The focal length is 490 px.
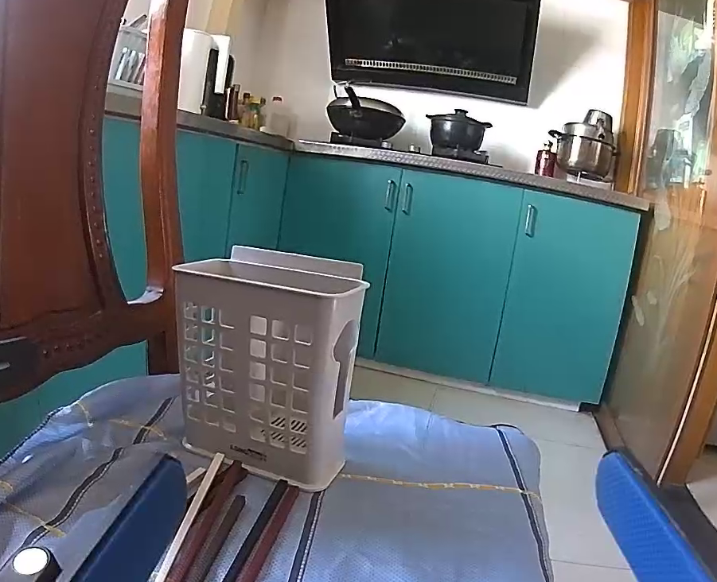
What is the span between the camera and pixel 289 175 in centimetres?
176.1

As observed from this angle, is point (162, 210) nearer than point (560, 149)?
Yes

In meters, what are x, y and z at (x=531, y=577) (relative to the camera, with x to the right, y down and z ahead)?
(0.111, 0.187, 0.267)

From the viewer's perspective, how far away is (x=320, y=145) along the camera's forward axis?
1703mm

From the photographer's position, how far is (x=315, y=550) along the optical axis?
28.8 cm

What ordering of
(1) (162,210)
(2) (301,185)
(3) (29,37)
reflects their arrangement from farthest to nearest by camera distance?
(2) (301,185) > (1) (162,210) > (3) (29,37)

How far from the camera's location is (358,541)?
0.30m

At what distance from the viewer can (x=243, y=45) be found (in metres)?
2.08

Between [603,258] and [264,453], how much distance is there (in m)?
1.47

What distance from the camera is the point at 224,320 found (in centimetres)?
35.1

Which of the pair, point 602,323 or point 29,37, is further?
point 602,323

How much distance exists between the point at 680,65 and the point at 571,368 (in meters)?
1.13

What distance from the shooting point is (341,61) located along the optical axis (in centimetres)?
206.4

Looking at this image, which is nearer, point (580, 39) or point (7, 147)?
point (7, 147)

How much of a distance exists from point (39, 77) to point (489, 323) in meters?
1.54

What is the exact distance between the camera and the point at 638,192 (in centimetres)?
164.4

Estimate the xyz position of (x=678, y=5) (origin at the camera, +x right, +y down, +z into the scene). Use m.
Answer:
(1.076, -1.018, 1.216)

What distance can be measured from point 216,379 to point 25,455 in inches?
6.75

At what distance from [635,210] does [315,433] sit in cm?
151.8

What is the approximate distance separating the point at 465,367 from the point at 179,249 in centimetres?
135.4

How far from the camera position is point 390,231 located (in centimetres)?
169.6

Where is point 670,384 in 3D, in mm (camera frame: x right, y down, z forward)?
(770, 225, 1022)

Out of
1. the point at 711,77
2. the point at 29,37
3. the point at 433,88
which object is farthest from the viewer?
the point at 433,88
